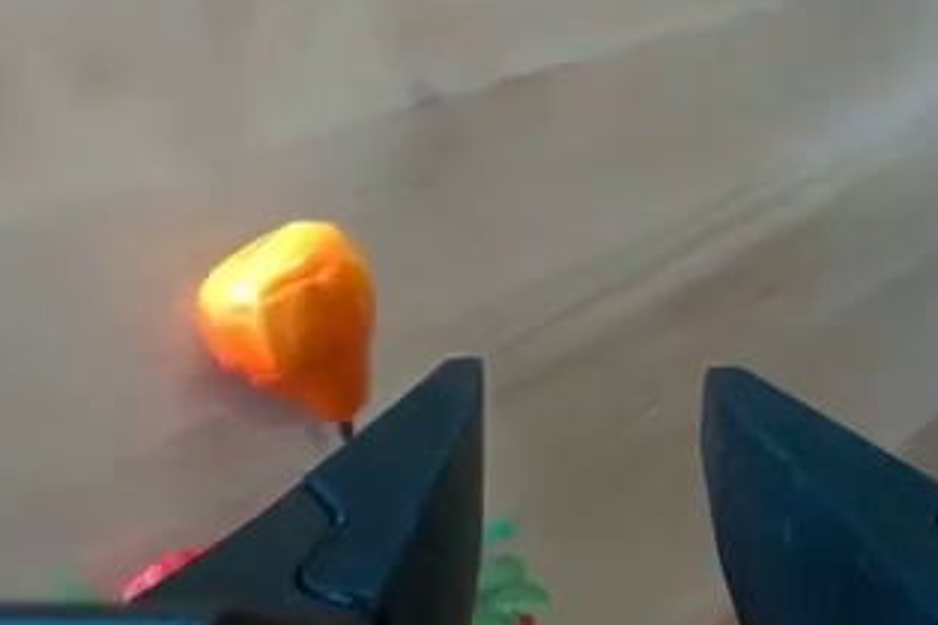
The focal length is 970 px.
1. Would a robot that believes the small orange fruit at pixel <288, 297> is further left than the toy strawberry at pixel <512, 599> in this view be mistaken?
no
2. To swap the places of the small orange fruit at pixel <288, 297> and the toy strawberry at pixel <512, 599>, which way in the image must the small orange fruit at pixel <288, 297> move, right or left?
right
